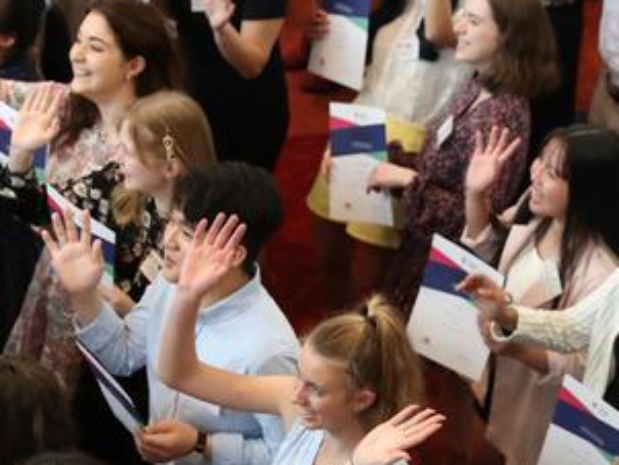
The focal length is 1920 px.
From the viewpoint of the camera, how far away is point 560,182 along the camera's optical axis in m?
4.77

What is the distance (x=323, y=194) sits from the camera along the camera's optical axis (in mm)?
6145

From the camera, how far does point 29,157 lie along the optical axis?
5187 mm

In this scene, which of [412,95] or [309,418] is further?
[412,95]

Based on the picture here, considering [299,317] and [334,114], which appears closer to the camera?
[334,114]

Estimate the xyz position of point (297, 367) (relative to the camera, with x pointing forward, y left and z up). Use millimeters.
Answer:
(4351, 28, -305)

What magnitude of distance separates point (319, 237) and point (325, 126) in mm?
1722

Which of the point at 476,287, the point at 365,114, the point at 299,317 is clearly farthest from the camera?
the point at 299,317

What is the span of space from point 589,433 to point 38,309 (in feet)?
5.34

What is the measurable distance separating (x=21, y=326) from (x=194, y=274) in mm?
1144

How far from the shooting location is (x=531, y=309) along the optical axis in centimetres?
477

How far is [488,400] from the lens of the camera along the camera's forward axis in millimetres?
5412

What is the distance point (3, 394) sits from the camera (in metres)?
3.97

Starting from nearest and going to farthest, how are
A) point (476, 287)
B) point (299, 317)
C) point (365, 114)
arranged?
1. point (476, 287)
2. point (365, 114)
3. point (299, 317)

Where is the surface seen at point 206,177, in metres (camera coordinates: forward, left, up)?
(4.47, 0.24, 0.13)

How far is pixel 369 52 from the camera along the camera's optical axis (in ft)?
20.5

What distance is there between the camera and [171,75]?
5.36m

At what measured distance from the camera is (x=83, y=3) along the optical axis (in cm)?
675

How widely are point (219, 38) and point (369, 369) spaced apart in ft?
7.35

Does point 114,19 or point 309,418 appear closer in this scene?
point 309,418

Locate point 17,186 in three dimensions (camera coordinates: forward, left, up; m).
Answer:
(5.22, 0.79, 0.12)

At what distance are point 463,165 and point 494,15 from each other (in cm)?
43

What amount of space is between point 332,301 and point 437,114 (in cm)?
107
